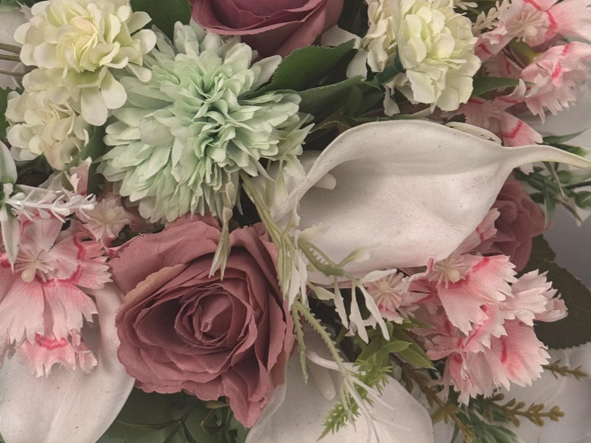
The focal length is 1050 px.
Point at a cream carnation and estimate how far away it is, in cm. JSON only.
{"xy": [198, 126], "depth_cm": 35.8}
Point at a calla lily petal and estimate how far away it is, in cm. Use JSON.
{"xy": [404, 190], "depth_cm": 38.3}
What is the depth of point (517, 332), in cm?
40.1
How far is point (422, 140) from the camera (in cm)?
36.2
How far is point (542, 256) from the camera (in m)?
0.479
